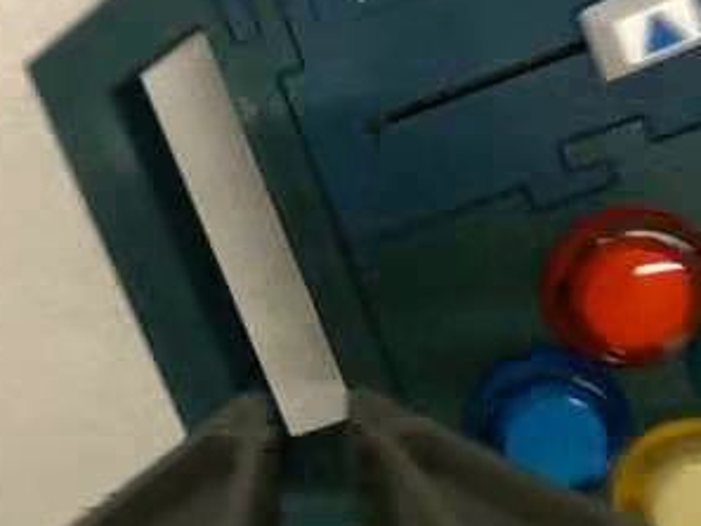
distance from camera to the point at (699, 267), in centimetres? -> 20.4 cm
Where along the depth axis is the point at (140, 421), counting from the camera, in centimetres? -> 31.6 cm
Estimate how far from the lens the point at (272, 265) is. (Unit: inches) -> 11.8 in
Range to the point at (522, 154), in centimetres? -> 20.4 cm
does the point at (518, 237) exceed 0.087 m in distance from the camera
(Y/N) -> Y
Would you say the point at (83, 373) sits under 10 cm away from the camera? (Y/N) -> N
